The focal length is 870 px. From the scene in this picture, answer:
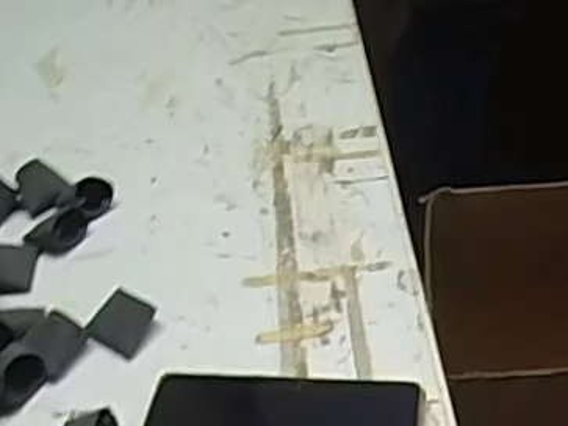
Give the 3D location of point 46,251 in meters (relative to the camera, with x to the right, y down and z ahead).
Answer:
(-0.173, 0.028, 0.663)

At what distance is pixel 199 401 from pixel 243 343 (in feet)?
0.17

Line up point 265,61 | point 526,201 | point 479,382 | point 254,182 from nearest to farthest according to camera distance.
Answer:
1. point 254,182
2. point 265,61
3. point 479,382
4. point 526,201

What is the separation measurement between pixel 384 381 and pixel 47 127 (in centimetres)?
43.3

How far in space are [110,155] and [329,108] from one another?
0.624 ft

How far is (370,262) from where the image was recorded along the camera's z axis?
620 mm

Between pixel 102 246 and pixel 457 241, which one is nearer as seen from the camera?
pixel 102 246

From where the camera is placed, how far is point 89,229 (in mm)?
678

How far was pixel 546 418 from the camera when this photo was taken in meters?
0.95

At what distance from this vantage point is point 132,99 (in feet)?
2.66

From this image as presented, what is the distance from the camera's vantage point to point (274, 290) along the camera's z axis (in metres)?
0.61

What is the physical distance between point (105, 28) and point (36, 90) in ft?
0.36

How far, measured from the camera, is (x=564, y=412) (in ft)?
3.09

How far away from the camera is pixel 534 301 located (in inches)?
49.94

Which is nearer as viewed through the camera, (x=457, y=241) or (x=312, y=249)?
(x=312, y=249)

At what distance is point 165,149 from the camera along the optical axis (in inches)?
29.72

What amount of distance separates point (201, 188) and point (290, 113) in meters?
0.12

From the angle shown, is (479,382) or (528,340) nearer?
(479,382)

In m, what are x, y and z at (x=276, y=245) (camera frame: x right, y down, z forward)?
(-0.005, 0.024, 0.648)

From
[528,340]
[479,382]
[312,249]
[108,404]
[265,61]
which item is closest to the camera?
[108,404]

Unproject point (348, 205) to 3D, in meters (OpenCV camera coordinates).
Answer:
(0.049, -0.005, 0.666)

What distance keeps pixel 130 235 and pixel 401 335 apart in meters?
0.23

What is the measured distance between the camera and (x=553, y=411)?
3.097ft
